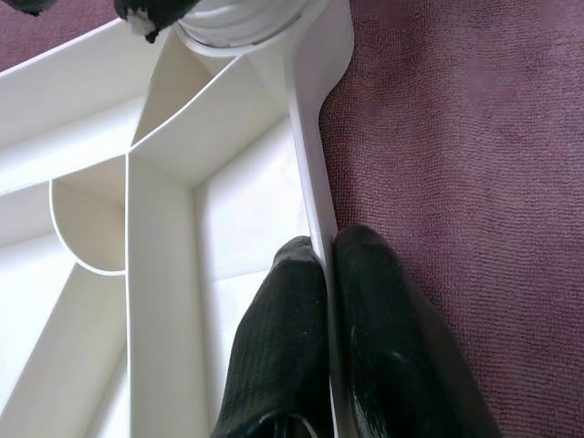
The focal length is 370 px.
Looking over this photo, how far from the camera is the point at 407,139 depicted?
0.125 m

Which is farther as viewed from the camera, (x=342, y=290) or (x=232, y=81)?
(x=232, y=81)

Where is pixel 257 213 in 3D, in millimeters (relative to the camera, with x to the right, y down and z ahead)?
(-14, -1, 136)

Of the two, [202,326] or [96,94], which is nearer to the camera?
[202,326]

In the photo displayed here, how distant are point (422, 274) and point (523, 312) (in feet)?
0.089

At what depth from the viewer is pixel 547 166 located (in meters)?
0.109

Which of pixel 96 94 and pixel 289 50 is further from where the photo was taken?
pixel 96 94

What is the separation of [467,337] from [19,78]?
0.211 m

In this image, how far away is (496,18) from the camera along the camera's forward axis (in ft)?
0.414

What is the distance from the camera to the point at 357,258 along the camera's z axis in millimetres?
73

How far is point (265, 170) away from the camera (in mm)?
137

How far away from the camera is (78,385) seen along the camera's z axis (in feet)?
0.464

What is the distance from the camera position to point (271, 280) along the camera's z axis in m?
0.073

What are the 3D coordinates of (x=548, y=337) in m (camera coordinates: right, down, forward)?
(0.064, 0.031, 0.095)

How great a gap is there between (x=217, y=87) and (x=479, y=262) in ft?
0.312

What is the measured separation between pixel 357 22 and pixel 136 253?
115 mm

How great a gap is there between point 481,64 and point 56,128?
21.0cm

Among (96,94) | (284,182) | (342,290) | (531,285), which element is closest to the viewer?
(342,290)

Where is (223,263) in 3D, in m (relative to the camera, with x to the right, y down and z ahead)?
(-0.027, 0.018, 0.139)

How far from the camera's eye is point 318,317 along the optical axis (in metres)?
0.065

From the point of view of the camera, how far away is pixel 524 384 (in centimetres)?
9.3

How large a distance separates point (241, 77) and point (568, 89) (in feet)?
0.328

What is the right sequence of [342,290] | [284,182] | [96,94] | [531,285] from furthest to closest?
[96,94] > [284,182] > [531,285] > [342,290]
